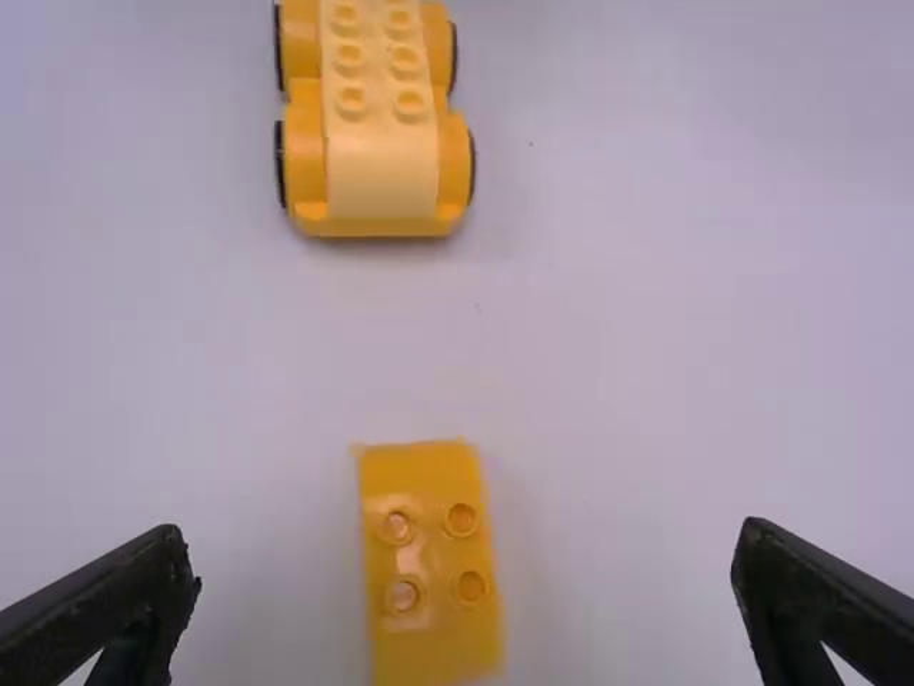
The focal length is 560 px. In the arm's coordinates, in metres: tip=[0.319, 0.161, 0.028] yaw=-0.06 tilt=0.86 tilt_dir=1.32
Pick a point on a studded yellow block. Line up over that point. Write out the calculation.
Studded yellow block: at (432, 566)
Where the gripper would land: (425, 561)
Gap right in the picture ≈ 0.001 m
Gap up in the picture ≈ -0.001 m
Picture right, in the arm's axes = (cos(yaw), sin(yaw)) = (cos(-0.06), sin(-0.06)) = (0.998, -0.060)
Picture up, in the arm's axes = (-sin(yaw), cos(yaw)) = (0.060, 0.998)
Move = gap right × picture right + gap up × picture up = 0.001 × (0.998, -0.060) + (-0.001) × (0.060, 0.998) = (0.001, -0.001) m
Goal = tip + move = (0.319, 0.161) + (0.001, -0.001) = (0.320, 0.160) m
Length of the move = √(0.001² + (-0.001)²) = 0.001 m
Lined up before moving (within 0.02 m)? 0.001 < 0.02, so yes
